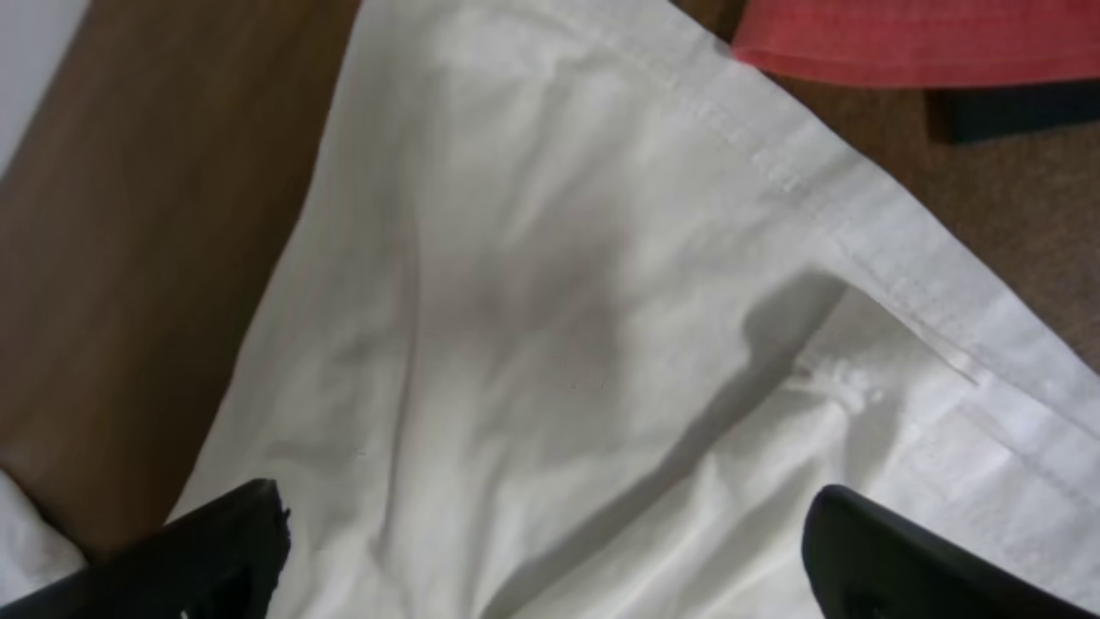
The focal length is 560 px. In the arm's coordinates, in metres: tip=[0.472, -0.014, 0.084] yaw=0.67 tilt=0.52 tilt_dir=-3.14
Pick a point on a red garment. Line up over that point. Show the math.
Red garment: pixel (846, 42)
Going straight down, the gripper lands at: (664, 389)
Gap right in the picture ≈ 0.045 m
Gap up in the picture ≈ 0.097 m
Picture right, in the arm's axes = (cos(yaw), sin(yaw)) = (cos(0.67), sin(0.67)) = (0.784, 0.621)
Picture up, in the arm's axes = (-sin(yaw), cos(yaw)) = (-0.621, 0.784)
Move = gap right × picture right + gap up × picture up = 0.045 × (0.784, 0.621) + 0.097 × (-0.621, 0.784) = (-0.025, 0.104) m
New position = tip + move = (0.472, -0.014) + (-0.025, 0.104) = (0.447, 0.090) m
Distance to move = √((-0.025)² + 0.104²) = 0.107 m
Already lined up (within 0.02 m)? 0.107 ≥ 0.02, so no
